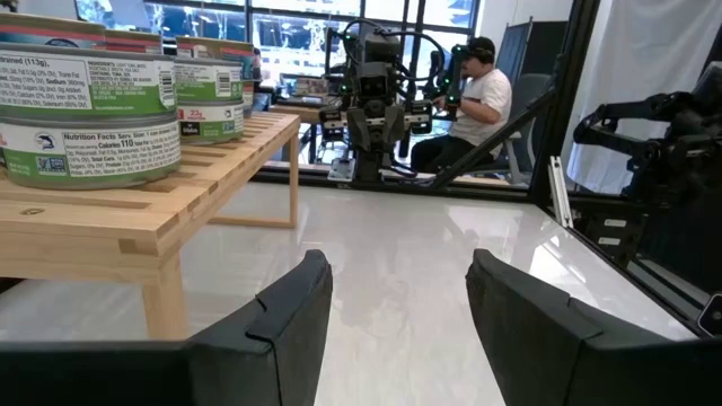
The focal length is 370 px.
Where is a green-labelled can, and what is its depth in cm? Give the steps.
Pixel: (209, 82)
Endpoints: (208, 59), (209, 101)
Span in the image = √((209 - 208)² + (101 - 59)²) = 42 px
True span ≈ 3.4 cm
Distance from the camera = focal length · true span / span in the image = 370 · 3.4 / 42 = 30.0 cm
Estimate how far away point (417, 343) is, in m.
0.31
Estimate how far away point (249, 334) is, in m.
0.06
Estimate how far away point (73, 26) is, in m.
0.27
